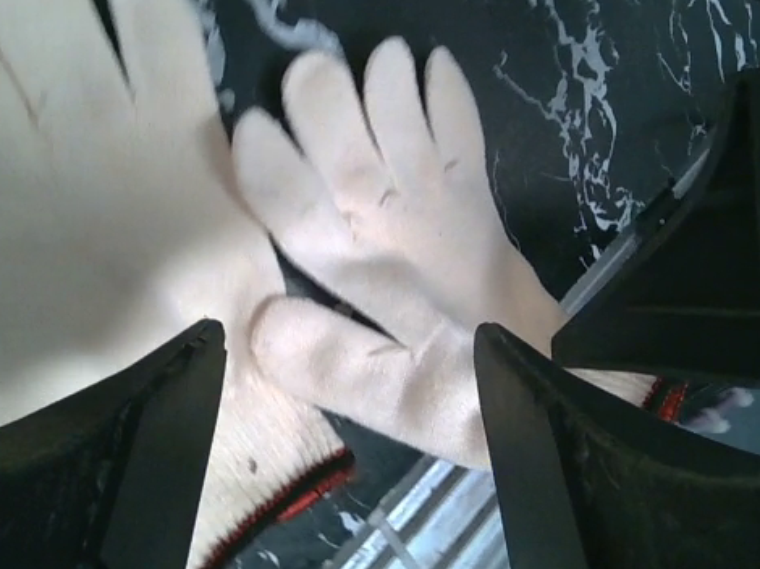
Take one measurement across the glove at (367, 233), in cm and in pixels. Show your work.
Physical span ≈ 15.7 cm
Endpoints: (296, 61), (463, 465)
Span in the image = sqrt((463 - 296)^2 + (465 - 61)^2) = 437 px
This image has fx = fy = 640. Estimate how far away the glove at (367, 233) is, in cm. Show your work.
Depth = focal length * physical span / span in the image = 640 * 15.7 / 437 = 23.0 cm
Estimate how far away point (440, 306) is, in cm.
25.4
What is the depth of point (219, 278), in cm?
21.0
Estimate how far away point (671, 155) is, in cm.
37.6
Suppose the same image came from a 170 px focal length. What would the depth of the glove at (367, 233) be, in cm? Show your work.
Depth = focal length * physical span / span in the image = 170 * 15.7 / 437 = 6.1 cm
